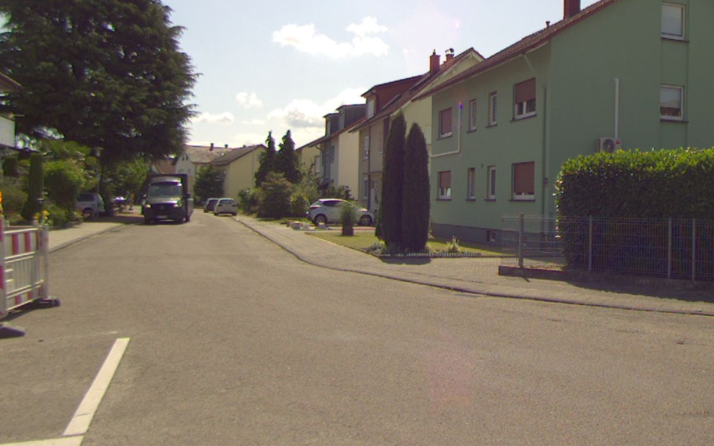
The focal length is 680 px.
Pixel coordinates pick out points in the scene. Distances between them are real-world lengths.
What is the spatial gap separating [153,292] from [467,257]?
27.1 feet

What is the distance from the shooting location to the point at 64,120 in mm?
43471

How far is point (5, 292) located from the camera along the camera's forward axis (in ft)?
29.6

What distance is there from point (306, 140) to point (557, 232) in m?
59.6

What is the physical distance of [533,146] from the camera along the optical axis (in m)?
21.5

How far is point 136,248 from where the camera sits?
19299 mm

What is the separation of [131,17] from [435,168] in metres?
32.7

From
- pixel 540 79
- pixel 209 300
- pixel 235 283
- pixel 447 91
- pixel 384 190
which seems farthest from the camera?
pixel 447 91

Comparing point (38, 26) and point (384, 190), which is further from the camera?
point (38, 26)

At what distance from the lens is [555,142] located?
2082 centimetres

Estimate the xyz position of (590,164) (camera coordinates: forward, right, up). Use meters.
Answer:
(12.86, 4.63, 1.11)

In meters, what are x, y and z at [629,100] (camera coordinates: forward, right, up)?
(21.41, 9.11, 3.93)

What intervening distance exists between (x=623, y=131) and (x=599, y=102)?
130 cm

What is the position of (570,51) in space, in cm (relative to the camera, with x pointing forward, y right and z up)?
(2080, 687, 530)

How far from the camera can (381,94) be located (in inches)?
1804

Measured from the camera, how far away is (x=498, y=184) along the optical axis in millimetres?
24163

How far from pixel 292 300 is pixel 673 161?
734 centimetres

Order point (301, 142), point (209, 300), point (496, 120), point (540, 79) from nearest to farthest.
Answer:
point (209, 300), point (540, 79), point (496, 120), point (301, 142)

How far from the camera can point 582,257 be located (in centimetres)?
1296

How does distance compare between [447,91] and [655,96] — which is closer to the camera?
[655,96]

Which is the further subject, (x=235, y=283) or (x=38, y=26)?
(x=38, y=26)

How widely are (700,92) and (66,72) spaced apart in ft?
121

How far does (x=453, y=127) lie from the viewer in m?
28.7
